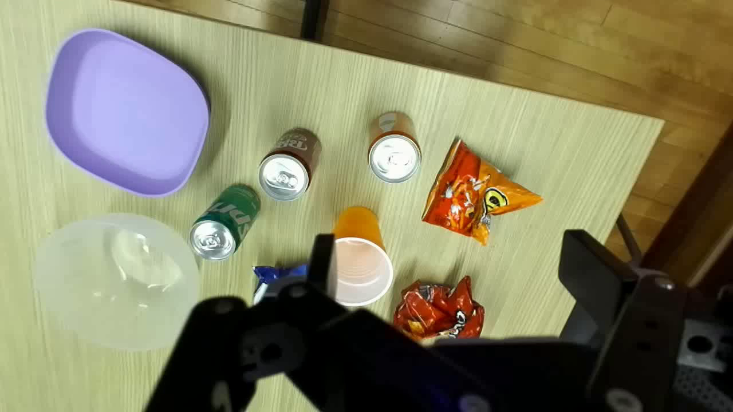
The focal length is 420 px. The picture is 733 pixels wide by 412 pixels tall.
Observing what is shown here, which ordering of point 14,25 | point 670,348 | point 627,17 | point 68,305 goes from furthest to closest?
point 627,17 > point 68,305 > point 14,25 > point 670,348

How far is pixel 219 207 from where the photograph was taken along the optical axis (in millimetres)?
496

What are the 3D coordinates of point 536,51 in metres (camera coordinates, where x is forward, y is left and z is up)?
(1.117, -0.445, 0.411)

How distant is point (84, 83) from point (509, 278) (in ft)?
2.022

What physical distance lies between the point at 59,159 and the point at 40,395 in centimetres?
46.6

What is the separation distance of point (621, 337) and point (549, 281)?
1.850ft

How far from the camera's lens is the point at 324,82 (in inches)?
19.98

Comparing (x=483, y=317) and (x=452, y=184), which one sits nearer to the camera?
(x=452, y=184)

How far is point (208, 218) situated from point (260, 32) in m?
0.223

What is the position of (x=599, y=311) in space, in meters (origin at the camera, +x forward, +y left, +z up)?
(0.134, -0.074, -0.034)

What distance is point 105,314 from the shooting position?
58.2cm

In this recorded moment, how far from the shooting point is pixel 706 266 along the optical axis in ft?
3.630

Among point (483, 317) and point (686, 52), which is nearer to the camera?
point (483, 317)

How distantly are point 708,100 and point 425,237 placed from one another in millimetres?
1064

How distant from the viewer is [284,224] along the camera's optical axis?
58.8 centimetres

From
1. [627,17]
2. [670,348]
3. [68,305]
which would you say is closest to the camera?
[670,348]

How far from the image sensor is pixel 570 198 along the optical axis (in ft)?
1.808

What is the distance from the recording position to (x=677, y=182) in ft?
4.105

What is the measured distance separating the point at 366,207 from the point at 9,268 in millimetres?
540

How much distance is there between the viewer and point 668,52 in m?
1.097

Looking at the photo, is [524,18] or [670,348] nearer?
[670,348]

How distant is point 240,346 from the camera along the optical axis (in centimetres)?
10.3

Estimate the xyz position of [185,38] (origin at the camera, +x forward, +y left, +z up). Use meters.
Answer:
(0.492, 0.215, 0.197)
